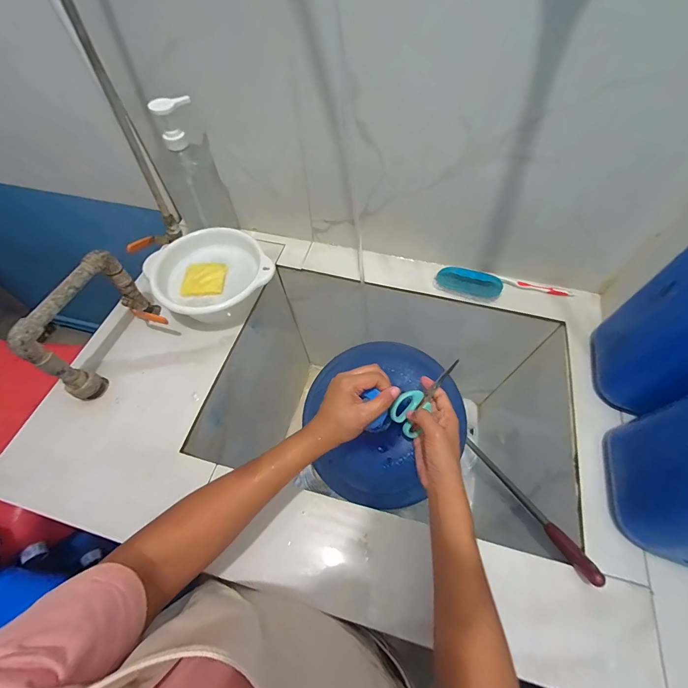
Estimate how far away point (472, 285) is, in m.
0.640
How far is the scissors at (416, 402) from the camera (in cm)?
44.4
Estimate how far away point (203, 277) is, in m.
0.622
